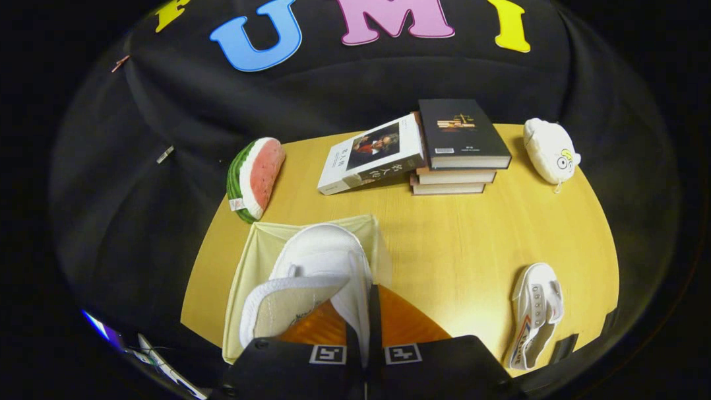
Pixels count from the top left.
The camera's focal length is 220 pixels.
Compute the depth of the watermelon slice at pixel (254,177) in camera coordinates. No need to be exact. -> approximately 52 cm
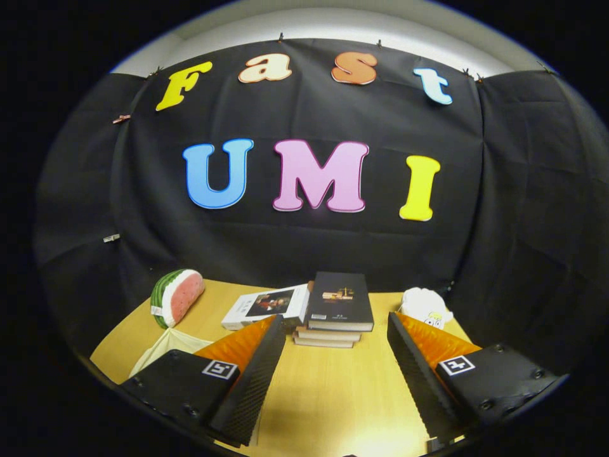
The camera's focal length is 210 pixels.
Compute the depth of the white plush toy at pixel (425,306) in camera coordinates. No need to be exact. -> approximately 48 cm
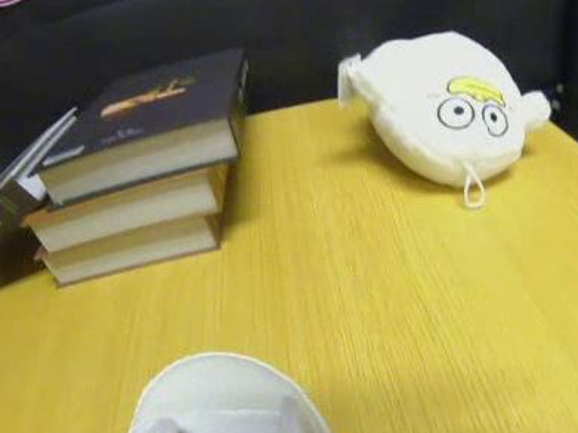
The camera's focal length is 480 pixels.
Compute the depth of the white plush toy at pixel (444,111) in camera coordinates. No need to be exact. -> approximately 38 cm
